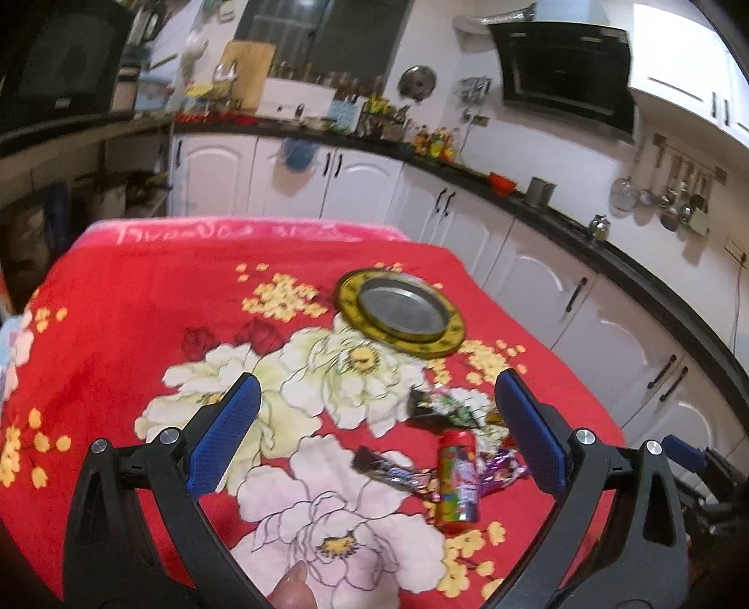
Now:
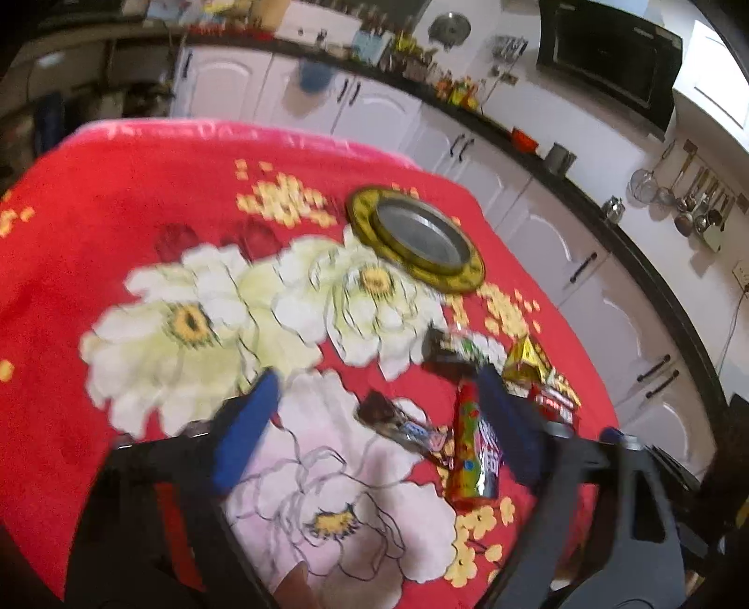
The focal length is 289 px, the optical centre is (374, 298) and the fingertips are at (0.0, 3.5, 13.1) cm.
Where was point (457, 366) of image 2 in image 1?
[437, 419]
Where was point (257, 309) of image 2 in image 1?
[269, 393]
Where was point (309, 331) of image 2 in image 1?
[310, 406]
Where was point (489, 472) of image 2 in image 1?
[466, 501]
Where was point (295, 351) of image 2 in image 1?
[301, 422]
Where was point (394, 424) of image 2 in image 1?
[382, 470]
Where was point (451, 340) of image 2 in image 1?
[430, 399]
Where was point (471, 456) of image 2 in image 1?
[450, 490]
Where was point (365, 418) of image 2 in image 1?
[360, 467]
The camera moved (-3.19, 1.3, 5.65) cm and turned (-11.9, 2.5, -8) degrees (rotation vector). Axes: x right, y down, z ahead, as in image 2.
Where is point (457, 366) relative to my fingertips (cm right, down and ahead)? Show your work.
Same point in image 1: (437, 419)
Lens distortion: small
Corrected for the turn = (437, 419) rotated by (11.9, -2.5, 8) degrees = (408, 359)
Shift in x = 408 − 457 = -49 px
Pixels from centre = 408 − 374 = 34 px
Depth = (focal length × move right − pixels from centre × move ahead) ÷ shift = (289 × (-3.19) − 34 × 5.65) ÷ (-49) = (-921.91 − 192.1) ÷ (-49) = -1114.01 ÷ (-49) = 22.7 cm
Right of the camera ≈ 6.9 cm
Down from the camera ≈ 5.6 cm
From the fingertips = (right, down, depth) − fingertips = (6.9, 5.6, 22.7) − (0.0, 3.5, 13.1) = (6.9, 2.1, 9.6) cm
Between the fingers? no
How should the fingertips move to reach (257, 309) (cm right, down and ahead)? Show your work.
Same point in image 1: (269, 393)
Lens distortion: small
Corrected for the turn = (269, 393) rotated by (11.9, -2.5, 8) degrees = (251, 315)
Shift in x = 251 − 257 = -6 px, too small to triangulate
Depth by eye ≈ 18.3 cm
Right of the camera ≈ -7.9 cm
Down from the camera ≈ 0.8 cm
From the fingertips = (right, down, depth) − fingertips = (-7.9, 0.8, 18.3) − (0.0, 3.5, 13.1) = (-7.9, -2.7, 5.2) cm
Between the fingers? no
